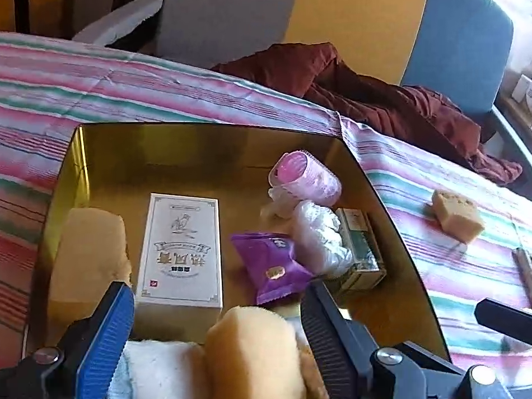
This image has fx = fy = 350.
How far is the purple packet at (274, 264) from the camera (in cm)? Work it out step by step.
Actual span: about 5.4 cm
Edges: (263, 231), (285, 297)
Apparent span = sqrt((285 - 263)^2 + (297 - 231)^2) = 70 px
Depth = focal length * actual span / apparent span = 350 * 5.4 / 70 = 27.0 cm
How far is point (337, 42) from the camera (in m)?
0.870
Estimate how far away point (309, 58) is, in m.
0.591
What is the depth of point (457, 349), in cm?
24.5
